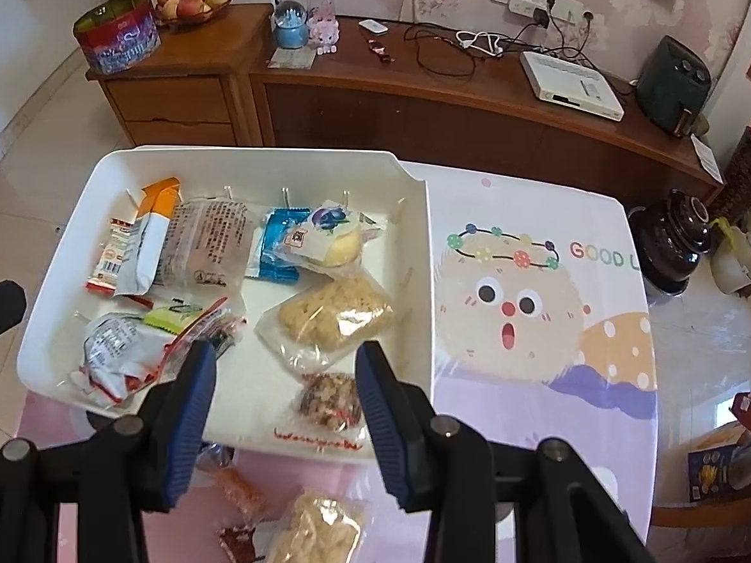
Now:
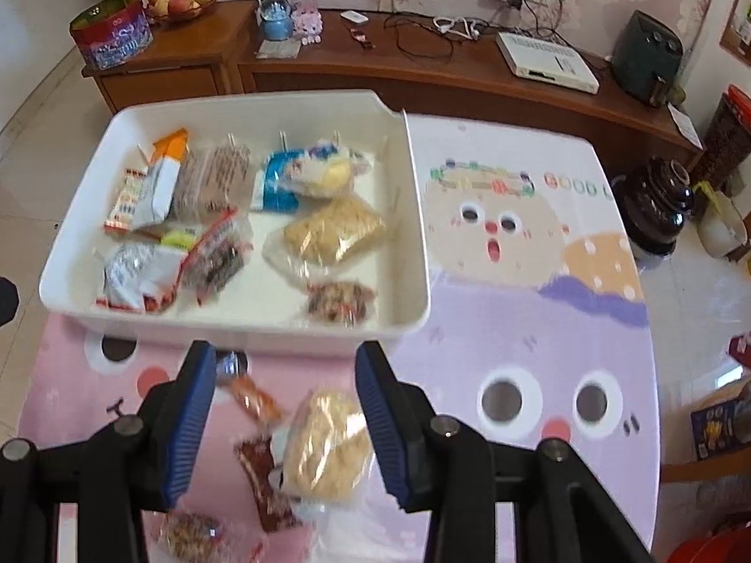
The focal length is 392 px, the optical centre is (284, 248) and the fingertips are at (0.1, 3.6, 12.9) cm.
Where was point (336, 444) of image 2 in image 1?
[318, 546]
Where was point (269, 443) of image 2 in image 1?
[251, 534]
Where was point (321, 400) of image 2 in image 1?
[305, 506]
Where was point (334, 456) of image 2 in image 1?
[315, 556]
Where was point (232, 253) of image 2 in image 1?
[220, 337]
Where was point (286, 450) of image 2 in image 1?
[267, 545]
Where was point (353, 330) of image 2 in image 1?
[345, 435]
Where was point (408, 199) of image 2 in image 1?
[421, 279]
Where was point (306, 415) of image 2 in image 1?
[289, 518]
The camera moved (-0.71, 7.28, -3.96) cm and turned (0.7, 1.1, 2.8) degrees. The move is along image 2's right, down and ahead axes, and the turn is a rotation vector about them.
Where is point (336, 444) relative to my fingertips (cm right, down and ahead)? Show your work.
Same point in image 1: (318, 546)
Lens distortion: too large to triangulate
Depth by eye ≈ 25.3 cm
Right of the camera ≈ 3.7 cm
Down from the camera ≈ 14.0 cm
From the fingertips = (right, down, depth) - fingertips = (3.7, 14.0, 25.3) - (0.1, 3.6, 12.9) = (3.6, 10.4, 12.4) cm
Between the fingers? no
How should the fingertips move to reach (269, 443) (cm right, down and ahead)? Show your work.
Same point in image 1: (251, 534)
Lens distortion: too large to triangulate
Depth by eye ≈ 28.0 cm
Right of the camera ≈ -1.2 cm
Down from the camera ≈ 15.3 cm
From the fingertips = (right, down, depth) - fingertips = (-1.2, 15.3, 28.0) - (0.1, 3.6, 12.9) = (-1.3, 11.7, 15.1) cm
Between the fingers? no
